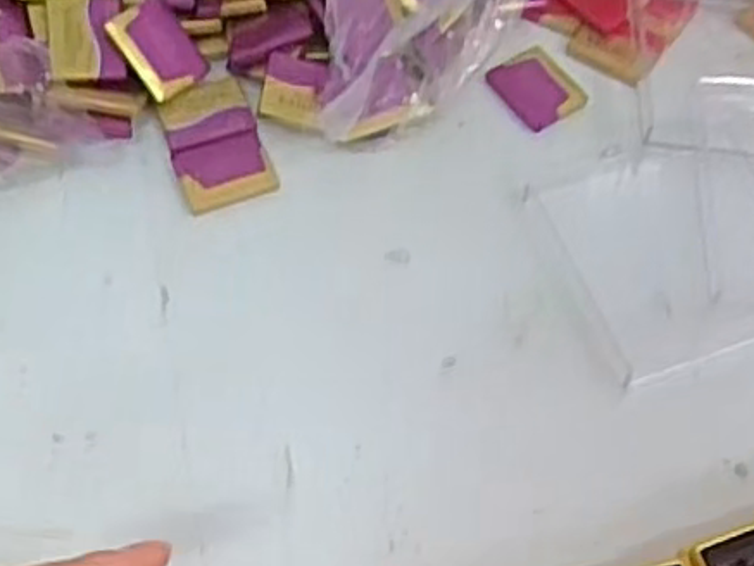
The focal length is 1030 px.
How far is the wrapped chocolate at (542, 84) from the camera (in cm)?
47.1
